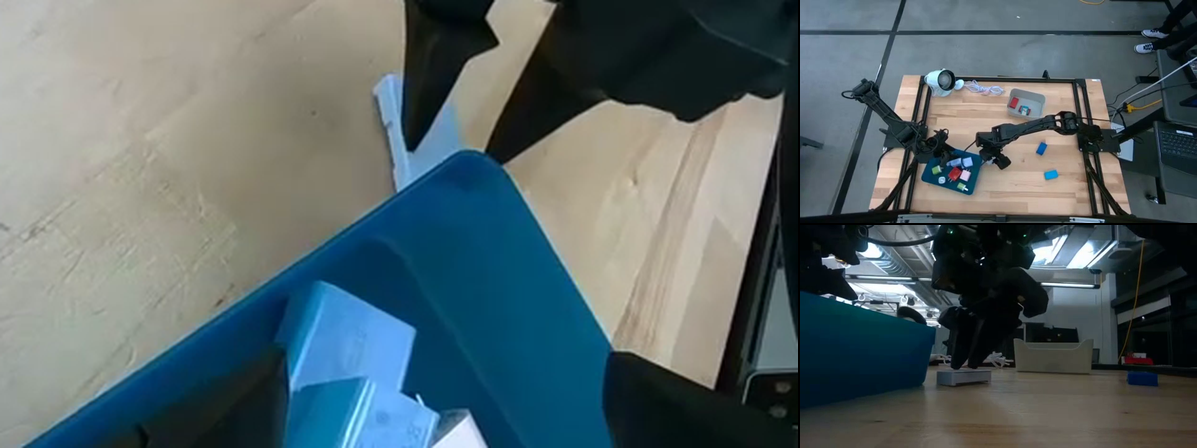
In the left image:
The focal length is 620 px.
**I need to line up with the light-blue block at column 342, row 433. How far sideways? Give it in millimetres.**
Roughly 21 mm left for the light-blue block at column 342, row 433.

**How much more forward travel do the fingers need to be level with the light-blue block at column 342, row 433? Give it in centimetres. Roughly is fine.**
I'd say 3 cm.

